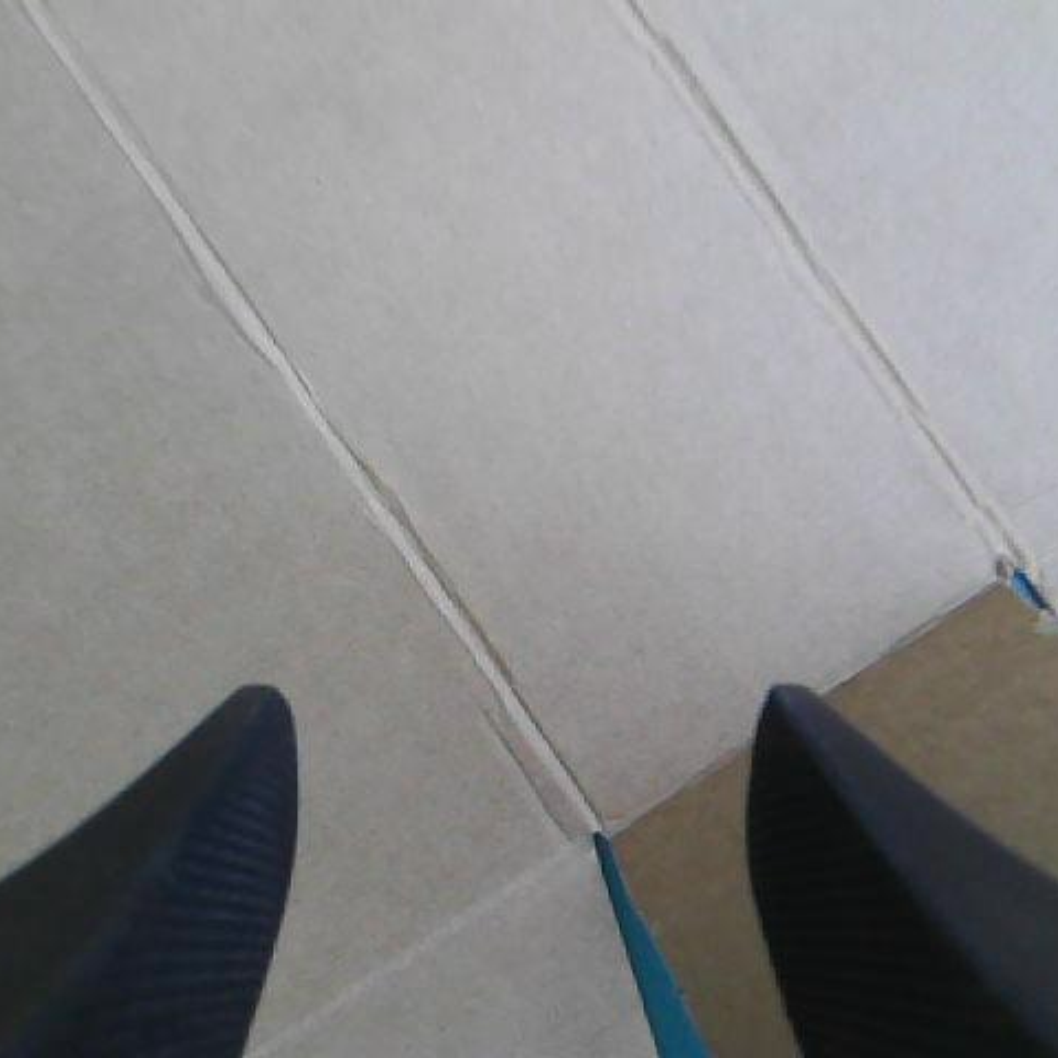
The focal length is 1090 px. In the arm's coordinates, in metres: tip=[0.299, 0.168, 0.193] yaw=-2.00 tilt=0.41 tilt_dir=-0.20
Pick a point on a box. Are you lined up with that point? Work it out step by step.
Box: pixel (466, 331)
Spot straight below the gripper: (558, 650)
Error right in the image ≈ -0.020 m
Error up in the image ≈ 0.066 m
Image right, in the arm's axes = (cos(yaw), sin(yaw)) = (cos(-2.00), sin(-2.00)) = (-0.416, -0.909)
Image up, in the arm's axes = (-sin(yaw), cos(yaw)) = (0.909, -0.416)
Move = error right · image right + error up · image up = -0.020 · (-0.416, -0.909) + 0.066 · (0.909, -0.416) = (0.068, -0.009) m
Target = tip + move = (0.299, 0.168) + (0.068, -0.009) = (0.367, 0.159) m
Length of the move = √(0.068² + (-0.009)²) = 0.069 m
Lined up (within 0.02 m)? 0.069 ≥ 0.02, so no
